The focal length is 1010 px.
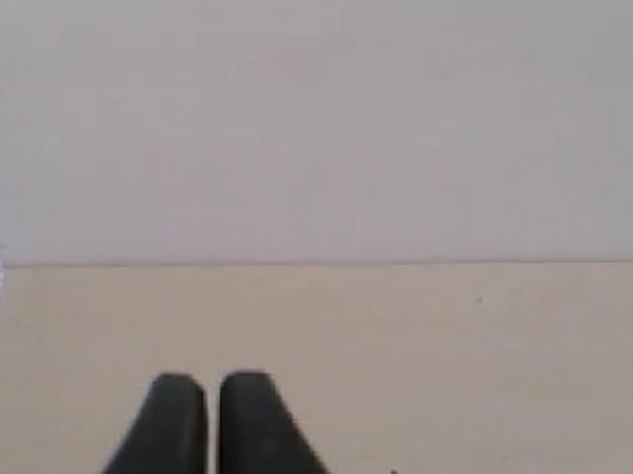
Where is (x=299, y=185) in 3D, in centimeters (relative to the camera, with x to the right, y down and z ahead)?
(-1.1, -3.2, 62.5)

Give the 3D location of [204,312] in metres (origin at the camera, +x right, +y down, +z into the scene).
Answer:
(-0.069, 0.047, 0.627)

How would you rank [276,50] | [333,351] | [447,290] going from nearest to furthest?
[276,50] < [333,351] < [447,290]

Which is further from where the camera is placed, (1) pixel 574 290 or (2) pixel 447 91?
(1) pixel 574 290

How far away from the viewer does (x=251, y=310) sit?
2.061ft

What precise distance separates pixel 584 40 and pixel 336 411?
245 millimetres

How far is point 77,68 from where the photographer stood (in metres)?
0.566

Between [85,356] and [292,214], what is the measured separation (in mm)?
155

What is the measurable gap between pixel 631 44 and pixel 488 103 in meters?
0.082

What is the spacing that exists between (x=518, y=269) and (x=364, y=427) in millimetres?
174

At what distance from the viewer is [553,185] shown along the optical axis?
2.075 feet

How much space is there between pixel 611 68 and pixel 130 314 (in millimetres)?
316

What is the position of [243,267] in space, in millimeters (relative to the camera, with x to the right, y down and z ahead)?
(-48, 20, 664)

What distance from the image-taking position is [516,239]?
657mm

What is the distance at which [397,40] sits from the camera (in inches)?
22.20

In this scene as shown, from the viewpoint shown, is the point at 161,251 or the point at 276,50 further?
the point at 161,251

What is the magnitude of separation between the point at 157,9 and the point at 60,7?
2.10 inches

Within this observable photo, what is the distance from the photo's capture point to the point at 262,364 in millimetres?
592

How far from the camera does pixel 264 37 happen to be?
22.01 inches

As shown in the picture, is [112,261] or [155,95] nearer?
[155,95]

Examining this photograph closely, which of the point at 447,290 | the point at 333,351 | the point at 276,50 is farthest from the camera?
the point at 447,290

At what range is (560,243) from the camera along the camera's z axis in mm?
661

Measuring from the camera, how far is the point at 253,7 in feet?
1.795
